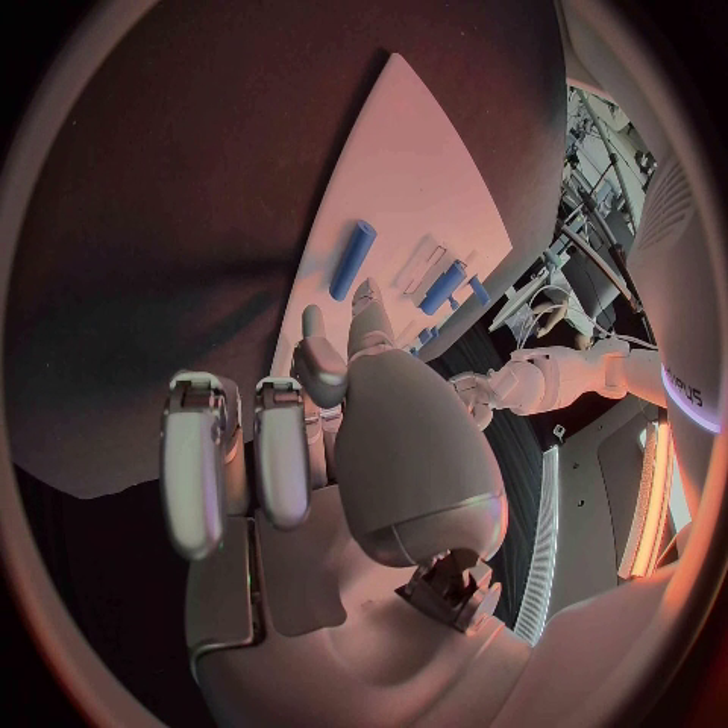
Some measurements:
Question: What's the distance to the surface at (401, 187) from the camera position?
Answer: 0.113 m

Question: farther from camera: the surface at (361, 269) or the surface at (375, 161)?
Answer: the surface at (361, 269)

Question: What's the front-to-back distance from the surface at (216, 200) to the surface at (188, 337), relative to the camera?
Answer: 0.043 m

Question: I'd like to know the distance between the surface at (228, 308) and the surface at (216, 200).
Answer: 0.062 m

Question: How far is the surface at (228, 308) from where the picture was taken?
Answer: 0.118 m

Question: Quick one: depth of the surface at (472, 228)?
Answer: 0.188 m

